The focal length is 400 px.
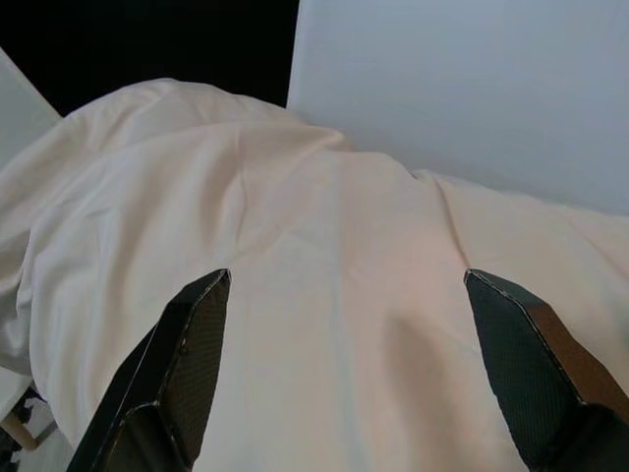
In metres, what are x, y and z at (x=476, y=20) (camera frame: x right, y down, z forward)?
(0.134, -0.173, 0.326)

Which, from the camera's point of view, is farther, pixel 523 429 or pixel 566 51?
pixel 566 51

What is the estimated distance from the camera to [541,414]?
76 mm

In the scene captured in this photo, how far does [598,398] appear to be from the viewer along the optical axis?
0.066 meters

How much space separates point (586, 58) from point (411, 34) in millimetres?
139

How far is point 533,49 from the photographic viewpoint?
31.7 cm

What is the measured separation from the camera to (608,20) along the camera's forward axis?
0.940ft

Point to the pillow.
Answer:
(334,296)

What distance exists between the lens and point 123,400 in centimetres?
6.6

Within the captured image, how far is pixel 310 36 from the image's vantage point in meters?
0.402

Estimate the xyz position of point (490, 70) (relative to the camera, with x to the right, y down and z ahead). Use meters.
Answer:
(0.151, -0.137, 0.338)

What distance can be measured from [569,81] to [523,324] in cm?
31.7

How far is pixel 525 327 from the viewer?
8.1 cm

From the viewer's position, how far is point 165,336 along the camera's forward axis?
0.077 metres

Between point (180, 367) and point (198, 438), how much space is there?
0.019 meters

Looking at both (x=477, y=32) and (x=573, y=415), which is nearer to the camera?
(x=573, y=415)

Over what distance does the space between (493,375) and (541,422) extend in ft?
0.065
